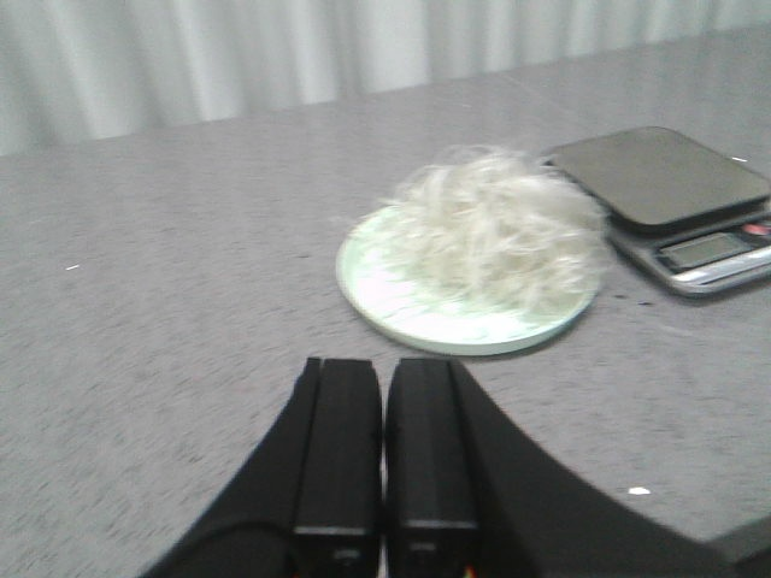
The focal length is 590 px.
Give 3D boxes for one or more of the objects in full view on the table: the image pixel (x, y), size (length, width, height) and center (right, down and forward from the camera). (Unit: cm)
light green plate: [389, 302]; [18.1, 9.4, 2.1]; [3.5, 1.1, 40.8] cm

